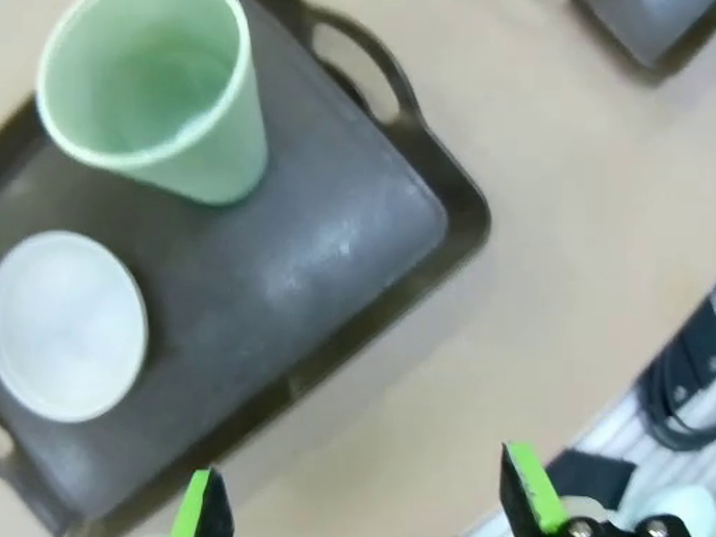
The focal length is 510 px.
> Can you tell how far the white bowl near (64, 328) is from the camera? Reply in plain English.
Approximately 29.6 cm.
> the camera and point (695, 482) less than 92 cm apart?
yep
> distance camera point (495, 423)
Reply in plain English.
Around 36.2 cm.
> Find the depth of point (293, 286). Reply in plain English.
The depth is 33.1 cm.
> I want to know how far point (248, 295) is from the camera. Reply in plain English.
Its depth is about 32.6 cm.
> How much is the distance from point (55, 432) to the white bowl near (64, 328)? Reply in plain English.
My estimate is 7.9 cm.
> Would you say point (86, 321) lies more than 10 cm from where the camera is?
yep
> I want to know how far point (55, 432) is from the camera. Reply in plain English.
That's 30.1 cm.
